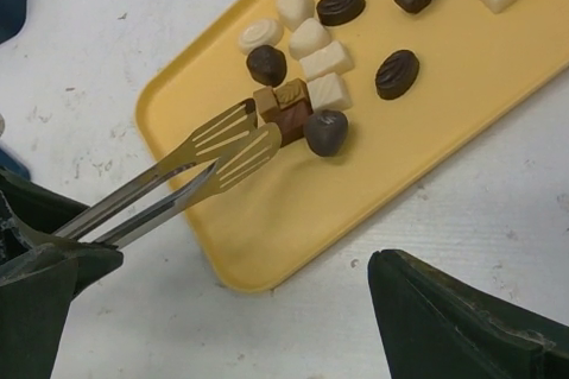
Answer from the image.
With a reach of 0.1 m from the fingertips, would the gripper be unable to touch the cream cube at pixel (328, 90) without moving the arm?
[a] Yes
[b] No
[a] Yes

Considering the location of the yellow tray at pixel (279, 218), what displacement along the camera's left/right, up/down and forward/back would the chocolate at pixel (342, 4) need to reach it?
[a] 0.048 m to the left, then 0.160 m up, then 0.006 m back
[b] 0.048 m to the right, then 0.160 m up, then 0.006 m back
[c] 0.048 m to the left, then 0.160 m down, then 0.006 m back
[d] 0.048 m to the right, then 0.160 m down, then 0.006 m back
[c] 0.048 m to the left, then 0.160 m down, then 0.006 m back

